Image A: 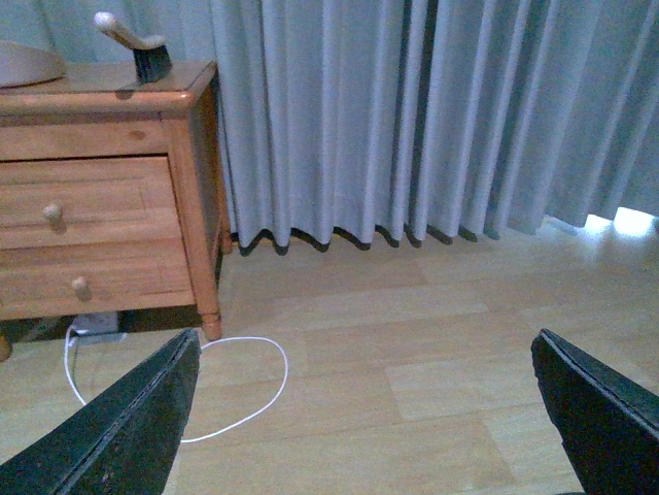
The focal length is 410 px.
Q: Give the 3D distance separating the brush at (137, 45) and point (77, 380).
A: 62.5 cm.
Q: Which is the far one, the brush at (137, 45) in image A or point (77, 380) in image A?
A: Point (77, 380) in image A.
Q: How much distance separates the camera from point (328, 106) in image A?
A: 93.7 cm.
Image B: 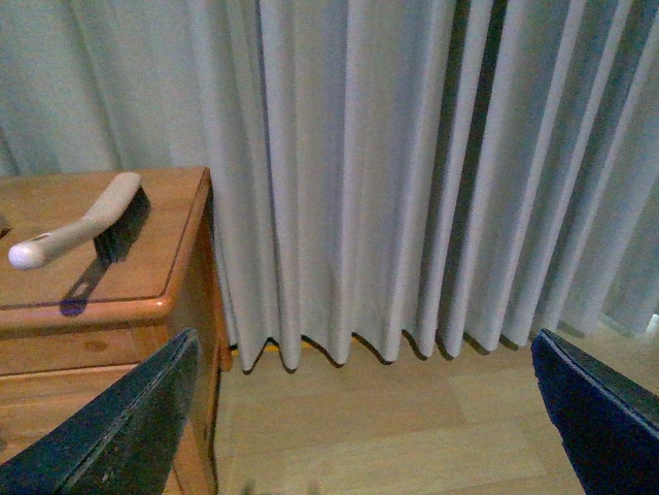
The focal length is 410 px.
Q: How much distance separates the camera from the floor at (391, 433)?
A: 86.2 cm.
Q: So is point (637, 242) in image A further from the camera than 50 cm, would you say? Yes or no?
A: Yes.
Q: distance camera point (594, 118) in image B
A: 79.0 cm.
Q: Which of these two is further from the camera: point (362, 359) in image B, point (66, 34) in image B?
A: Point (362, 359) in image B.
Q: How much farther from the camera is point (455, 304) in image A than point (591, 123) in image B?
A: 27.3 cm.
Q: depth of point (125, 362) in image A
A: 83.1 cm.
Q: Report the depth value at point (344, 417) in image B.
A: 89.9 cm.
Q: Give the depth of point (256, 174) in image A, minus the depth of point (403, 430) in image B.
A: 18.5 cm.
